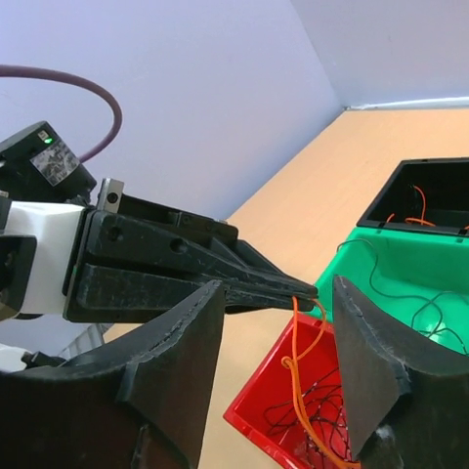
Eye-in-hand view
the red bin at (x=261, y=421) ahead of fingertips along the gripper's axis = 1.5 centimetres
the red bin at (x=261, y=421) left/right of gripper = left
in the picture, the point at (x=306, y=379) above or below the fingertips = below
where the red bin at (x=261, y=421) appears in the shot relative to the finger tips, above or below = below
